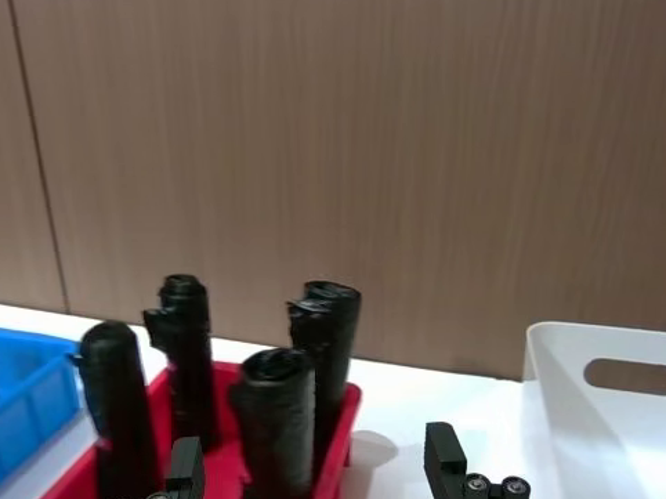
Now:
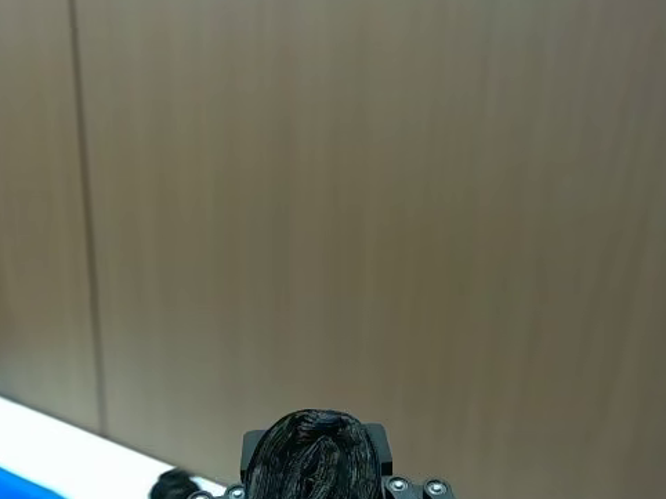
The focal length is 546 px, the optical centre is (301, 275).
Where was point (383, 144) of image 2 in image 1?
out of view
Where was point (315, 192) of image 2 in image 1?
[260, 46]
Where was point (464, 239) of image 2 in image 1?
[393, 75]
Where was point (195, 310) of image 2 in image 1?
[152, 173]
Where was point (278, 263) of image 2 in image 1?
[230, 117]
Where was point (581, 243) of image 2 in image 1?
[485, 67]
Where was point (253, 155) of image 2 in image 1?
[199, 16]
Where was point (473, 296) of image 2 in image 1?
[402, 124]
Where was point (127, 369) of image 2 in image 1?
[87, 243]
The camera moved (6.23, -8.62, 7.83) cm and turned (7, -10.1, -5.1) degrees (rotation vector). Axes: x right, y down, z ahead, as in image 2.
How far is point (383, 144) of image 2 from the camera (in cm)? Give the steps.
Same point in image 1: out of view, so can't triangulate
Depth by eye: about 44.4 cm
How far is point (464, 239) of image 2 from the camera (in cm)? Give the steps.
Same point in image 1: (393, 75)
Lens distortion: small
Corrected for the turn = (393, 75) rotated by (-7, 10.1, 5.1) degrees = (506, 153)
Parallax in y = 153 - 239 = -86 px
Pixels from centre = 153 - 275 = -122 px
Depth = (focal length * move down - pixels from centre * move ahead) / parallax = (546 * (-8.62) - (-122) * 7.83) / (-86) = (-4706.52 - (-955.26)) / (-86) = -3751.26 / (-86) = 43.6 cm
